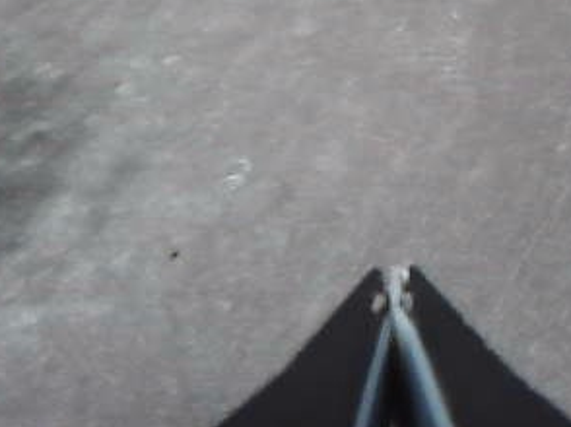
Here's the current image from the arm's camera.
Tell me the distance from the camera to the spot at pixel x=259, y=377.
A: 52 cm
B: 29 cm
B
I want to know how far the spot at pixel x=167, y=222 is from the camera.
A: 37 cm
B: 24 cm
A
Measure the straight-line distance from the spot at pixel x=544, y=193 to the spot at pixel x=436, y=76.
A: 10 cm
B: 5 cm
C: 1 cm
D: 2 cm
A
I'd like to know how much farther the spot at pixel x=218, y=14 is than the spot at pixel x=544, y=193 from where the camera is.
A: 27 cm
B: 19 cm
B
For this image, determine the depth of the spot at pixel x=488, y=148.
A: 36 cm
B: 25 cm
A
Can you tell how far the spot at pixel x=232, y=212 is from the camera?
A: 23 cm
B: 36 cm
B
